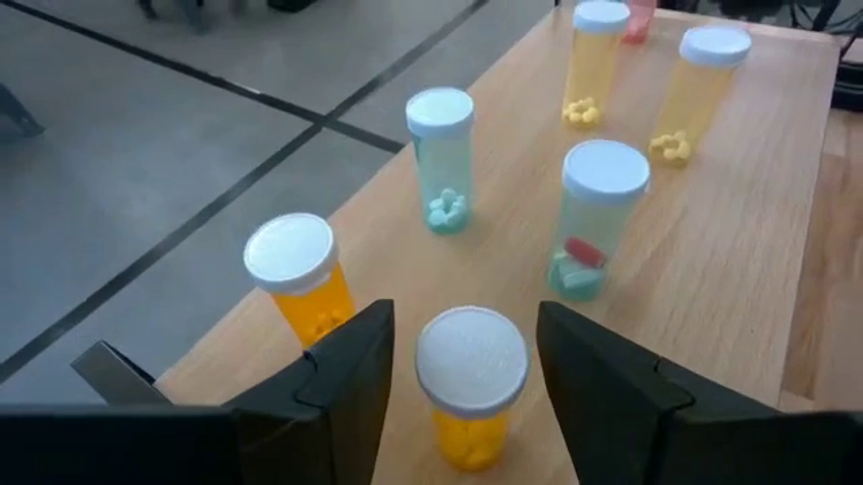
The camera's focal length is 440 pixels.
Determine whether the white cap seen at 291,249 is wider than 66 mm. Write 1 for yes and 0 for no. 0
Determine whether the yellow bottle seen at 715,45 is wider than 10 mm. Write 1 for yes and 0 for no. 1
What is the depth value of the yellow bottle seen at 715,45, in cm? About 18.4 cm.
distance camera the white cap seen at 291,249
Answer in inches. About 4.9 in.
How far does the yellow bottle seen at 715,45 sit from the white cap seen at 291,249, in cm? About 19.2 cm.
